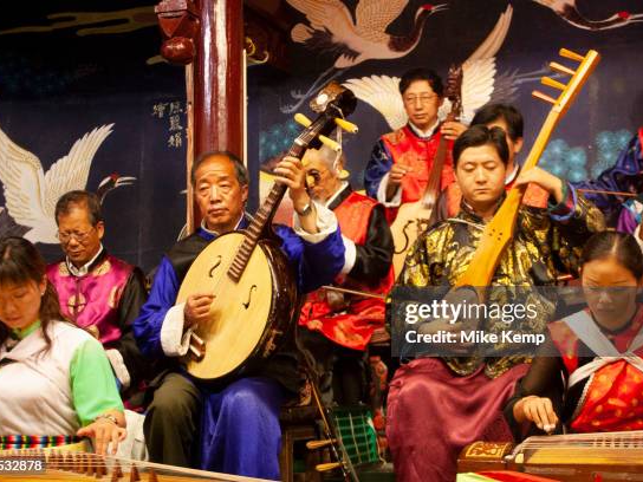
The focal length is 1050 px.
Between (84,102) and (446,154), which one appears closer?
(446,154)

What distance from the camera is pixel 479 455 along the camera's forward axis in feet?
9.16

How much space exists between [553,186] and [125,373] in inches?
78.7

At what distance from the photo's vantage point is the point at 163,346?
3.84m

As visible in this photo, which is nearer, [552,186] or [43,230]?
[552,186]

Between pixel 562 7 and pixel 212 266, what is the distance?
2.62 m

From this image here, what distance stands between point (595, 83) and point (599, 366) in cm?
236

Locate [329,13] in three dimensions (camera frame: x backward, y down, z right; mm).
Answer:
(-5996, -1296, 44)

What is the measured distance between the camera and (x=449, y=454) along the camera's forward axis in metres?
3.74

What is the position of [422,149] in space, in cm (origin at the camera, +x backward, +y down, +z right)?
(-567, -49, 54)

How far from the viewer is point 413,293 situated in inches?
163

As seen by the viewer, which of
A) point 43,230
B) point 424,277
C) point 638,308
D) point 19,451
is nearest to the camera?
point 19,451

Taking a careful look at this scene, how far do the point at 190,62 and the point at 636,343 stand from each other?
2.46 meters

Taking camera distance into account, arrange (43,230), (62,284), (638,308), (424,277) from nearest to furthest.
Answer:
(638,308) → (424,277) → (62,284) → (43,230)

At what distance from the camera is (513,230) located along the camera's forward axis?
4005 mm

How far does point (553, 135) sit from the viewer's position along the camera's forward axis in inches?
214

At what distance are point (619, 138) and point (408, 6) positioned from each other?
140 centimetres

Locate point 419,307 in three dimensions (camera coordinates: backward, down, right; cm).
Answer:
(-408, 26, 38)

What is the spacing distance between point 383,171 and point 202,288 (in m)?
2.01

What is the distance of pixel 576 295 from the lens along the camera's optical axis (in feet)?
12.6

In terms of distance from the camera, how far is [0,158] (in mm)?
6677

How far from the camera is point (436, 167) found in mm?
5447

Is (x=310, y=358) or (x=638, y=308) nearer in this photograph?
(x=638, y=308)
